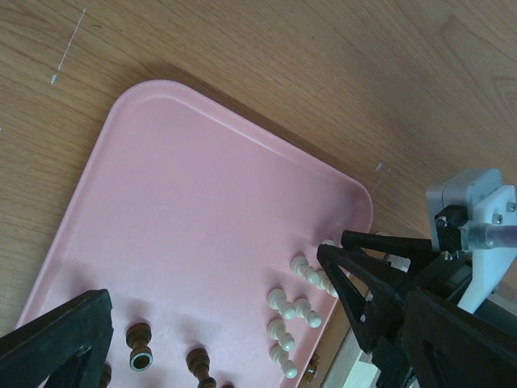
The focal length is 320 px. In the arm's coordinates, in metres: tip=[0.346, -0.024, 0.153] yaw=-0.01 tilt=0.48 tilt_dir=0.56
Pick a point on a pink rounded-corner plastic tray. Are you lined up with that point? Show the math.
Pink rounded-corner plastic tray: at (195, 206)
Where the gripper would land: (178, 212)
Offset right in the image ≈ 0.012 m
Offset up in the image ≈ 0.004 m
Image right, in the arm's axes = (cos(yaw), sin(yaw)) = (cos(-0.01), sin(-0.01)) = (1.000, -0.010)
Image up, in the arm's axes = (-sin(yaw), cos(yaw)) = (0.010, 1.000)
Move = offset right × image right + offset up × image up = 0.012 × (1.000, -0.010) + 0.004 × (0.010, 1.000) = (0.012, 0.004) m
Target = tip + move = (0.346, -0.024) + (0.012, 0.004) = (0.358, -0.020) m
Length of the move = √(0.012² + 0.004²) = 0.013 m
Lined up (within 0.02 m)? 0.013 < 0.02, so yes
